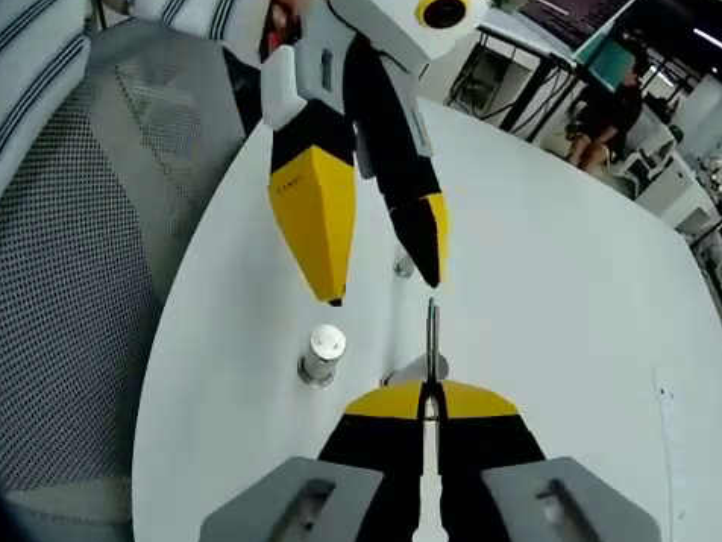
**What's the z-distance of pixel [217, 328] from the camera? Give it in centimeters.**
21.3 cm

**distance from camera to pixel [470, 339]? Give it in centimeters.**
26.3 cm

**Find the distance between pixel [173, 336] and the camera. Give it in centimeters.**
19.9 cm

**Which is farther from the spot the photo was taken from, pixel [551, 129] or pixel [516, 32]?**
Pixel [551, 129]

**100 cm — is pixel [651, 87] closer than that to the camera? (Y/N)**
N

